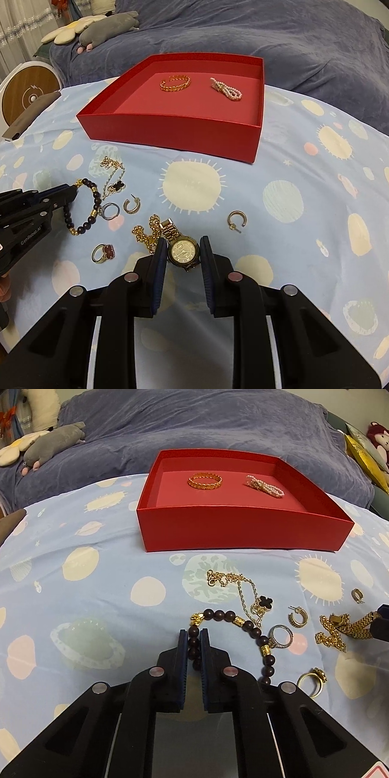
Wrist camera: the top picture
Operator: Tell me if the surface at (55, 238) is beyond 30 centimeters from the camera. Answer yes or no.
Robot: no
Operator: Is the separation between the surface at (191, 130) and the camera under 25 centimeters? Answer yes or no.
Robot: yes
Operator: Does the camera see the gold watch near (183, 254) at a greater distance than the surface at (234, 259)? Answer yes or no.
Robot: no
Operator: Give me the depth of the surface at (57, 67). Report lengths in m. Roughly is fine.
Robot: Depth: 0.73 meters.
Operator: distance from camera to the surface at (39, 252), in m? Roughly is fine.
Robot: The surface at (39, 252) sits about 0.15 meters away.
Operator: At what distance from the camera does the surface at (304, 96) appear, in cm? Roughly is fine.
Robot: Approximately 27 centimeters.
